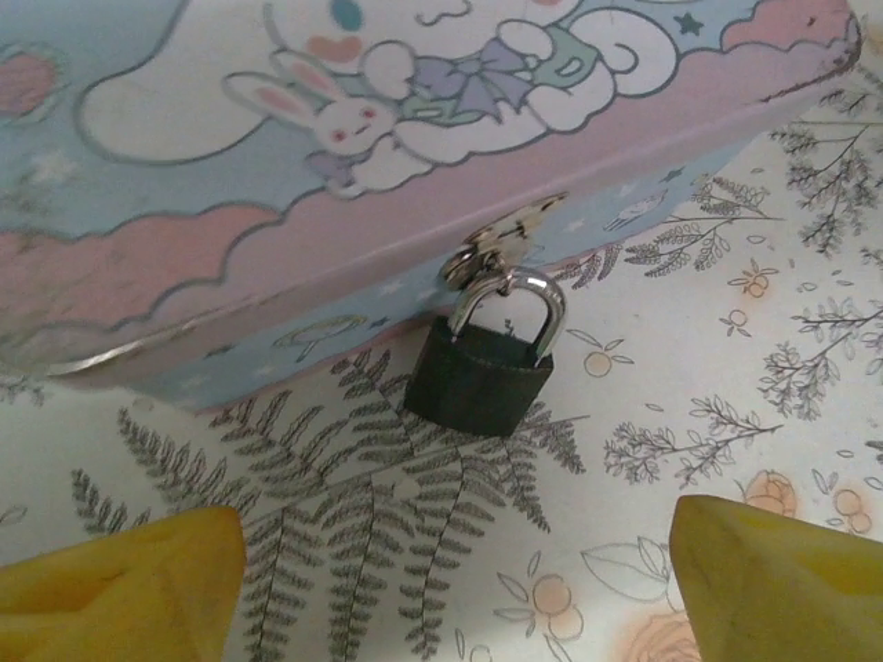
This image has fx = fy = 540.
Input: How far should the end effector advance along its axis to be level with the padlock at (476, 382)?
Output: About 5 cm
